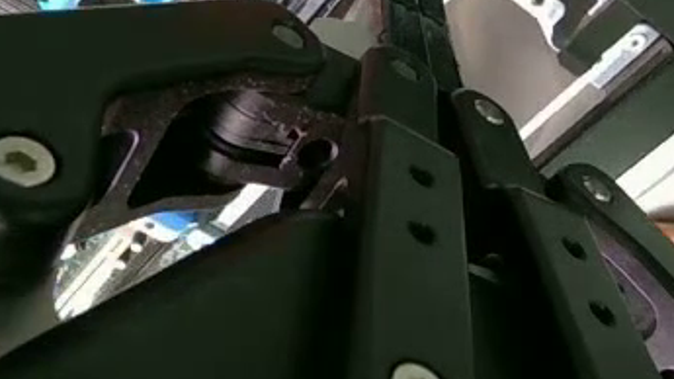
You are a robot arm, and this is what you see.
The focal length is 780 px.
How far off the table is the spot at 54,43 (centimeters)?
24.9cm
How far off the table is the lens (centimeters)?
32.7cm
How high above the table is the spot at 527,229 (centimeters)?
25.5cm
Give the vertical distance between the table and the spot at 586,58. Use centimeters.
16.7cm
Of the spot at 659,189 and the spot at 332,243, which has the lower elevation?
The spot at 659,189
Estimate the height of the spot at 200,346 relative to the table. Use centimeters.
28.1cm
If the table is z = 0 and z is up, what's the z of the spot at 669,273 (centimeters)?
25.0cm
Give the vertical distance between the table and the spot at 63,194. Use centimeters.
27.1cm
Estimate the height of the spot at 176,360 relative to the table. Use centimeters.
28.3cm
